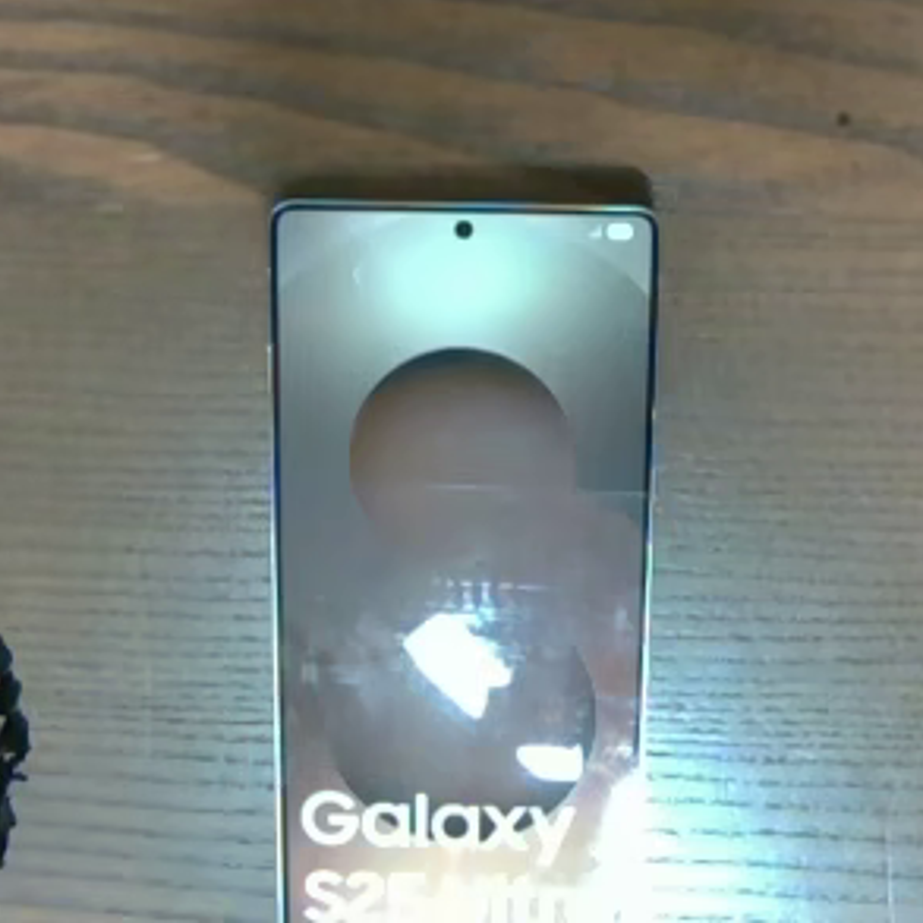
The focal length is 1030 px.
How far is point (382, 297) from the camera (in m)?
0.202
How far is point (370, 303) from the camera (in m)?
0.202
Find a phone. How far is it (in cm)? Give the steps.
Position in the image: (467, 313)
Endpoints: (275, 562), (647, 562)
Size in pixels = 647 - 275 = 372 px
Physical size ≈ 7.6 cm
Depth = focal length × physical size / size in pixels = 1030 × 7.6 / 372 = 21.0 cm
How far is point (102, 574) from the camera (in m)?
0.218
